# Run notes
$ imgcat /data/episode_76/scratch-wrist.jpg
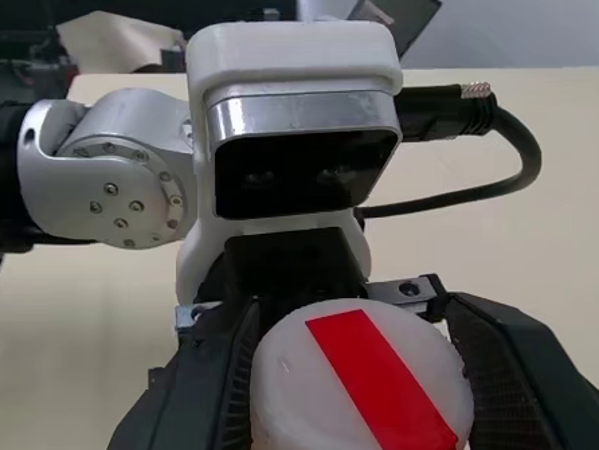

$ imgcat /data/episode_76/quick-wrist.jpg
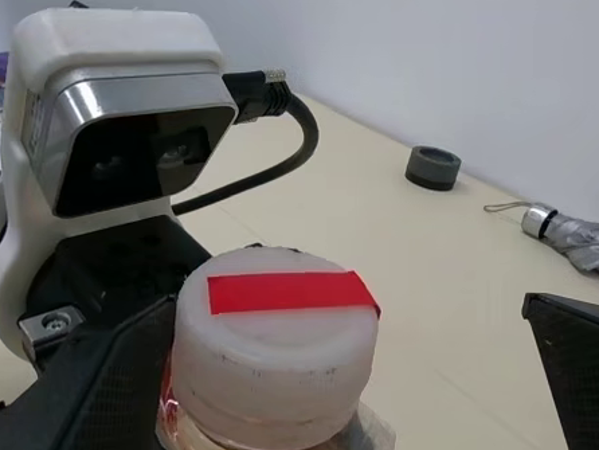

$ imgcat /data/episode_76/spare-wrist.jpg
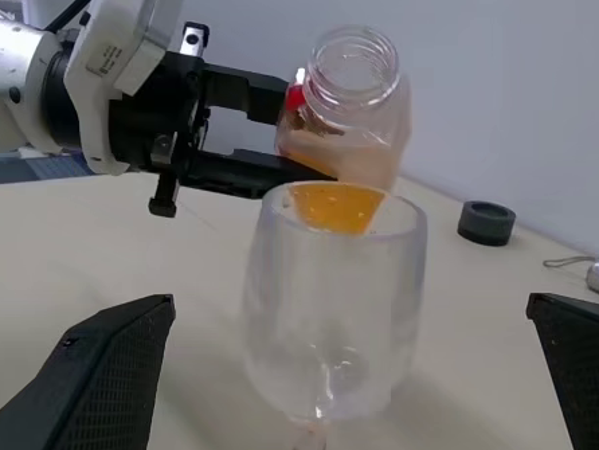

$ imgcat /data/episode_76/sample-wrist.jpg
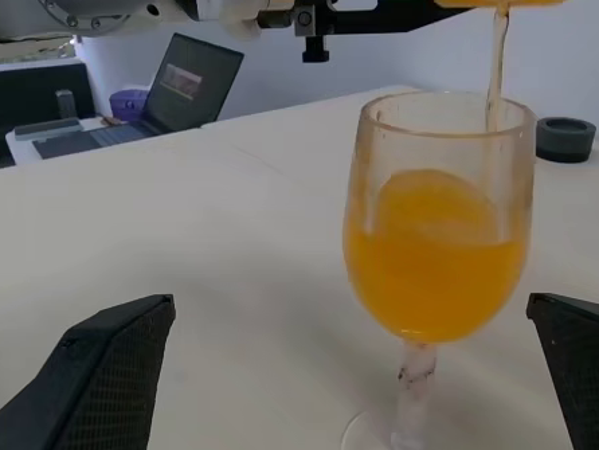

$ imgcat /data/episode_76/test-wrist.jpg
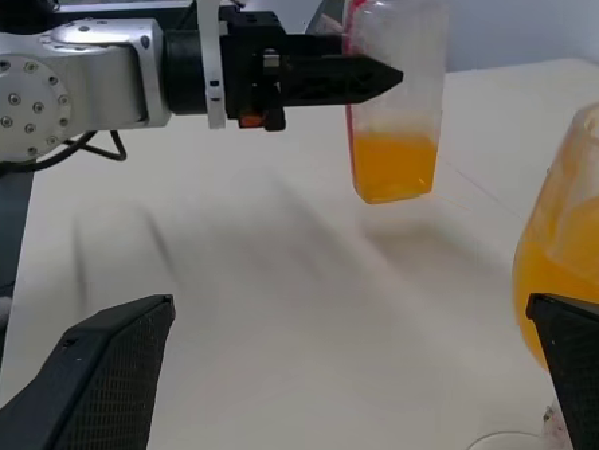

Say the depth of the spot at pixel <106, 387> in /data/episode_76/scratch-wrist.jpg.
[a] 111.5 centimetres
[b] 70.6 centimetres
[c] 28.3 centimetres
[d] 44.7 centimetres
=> [c]
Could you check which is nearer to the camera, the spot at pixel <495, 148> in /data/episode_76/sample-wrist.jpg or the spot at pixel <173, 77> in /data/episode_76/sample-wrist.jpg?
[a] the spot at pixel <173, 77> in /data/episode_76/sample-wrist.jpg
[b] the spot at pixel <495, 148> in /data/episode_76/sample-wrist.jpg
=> [b]
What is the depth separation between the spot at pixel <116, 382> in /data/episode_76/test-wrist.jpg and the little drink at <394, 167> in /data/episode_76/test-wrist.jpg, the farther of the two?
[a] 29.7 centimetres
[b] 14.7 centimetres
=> [a]
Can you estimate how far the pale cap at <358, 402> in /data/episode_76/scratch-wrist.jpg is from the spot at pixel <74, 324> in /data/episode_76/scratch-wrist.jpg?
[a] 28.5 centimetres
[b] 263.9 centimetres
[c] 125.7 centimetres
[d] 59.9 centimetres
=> [a]
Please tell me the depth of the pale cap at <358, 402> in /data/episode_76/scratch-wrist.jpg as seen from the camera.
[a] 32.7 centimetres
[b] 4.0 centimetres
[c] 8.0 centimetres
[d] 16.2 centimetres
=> [c]
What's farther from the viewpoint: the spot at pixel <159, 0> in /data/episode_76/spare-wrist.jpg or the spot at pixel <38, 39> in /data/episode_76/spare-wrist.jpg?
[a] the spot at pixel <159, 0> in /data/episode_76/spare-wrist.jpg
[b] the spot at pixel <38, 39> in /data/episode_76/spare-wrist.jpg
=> [b]
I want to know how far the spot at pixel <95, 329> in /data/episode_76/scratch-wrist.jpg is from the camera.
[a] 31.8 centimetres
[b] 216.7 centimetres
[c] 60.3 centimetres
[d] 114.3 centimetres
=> [a]
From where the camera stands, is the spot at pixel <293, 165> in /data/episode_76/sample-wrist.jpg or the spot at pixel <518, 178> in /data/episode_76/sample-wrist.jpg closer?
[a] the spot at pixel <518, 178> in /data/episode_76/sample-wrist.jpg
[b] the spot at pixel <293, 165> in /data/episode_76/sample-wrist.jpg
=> [a]
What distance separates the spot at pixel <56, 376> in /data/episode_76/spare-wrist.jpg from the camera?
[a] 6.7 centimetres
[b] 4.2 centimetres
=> [a]
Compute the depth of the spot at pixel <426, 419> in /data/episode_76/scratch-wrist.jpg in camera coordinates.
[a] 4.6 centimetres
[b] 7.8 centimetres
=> [b]
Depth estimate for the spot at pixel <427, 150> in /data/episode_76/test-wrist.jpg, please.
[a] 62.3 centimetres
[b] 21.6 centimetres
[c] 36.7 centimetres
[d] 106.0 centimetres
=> [c]
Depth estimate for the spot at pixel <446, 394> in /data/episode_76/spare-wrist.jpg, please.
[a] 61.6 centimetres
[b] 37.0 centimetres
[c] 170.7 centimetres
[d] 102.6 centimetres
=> [b]
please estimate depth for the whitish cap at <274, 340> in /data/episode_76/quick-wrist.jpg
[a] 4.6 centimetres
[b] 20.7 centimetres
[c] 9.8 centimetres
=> [c]
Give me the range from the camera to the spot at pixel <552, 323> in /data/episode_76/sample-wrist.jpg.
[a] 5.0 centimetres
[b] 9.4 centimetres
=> [b]
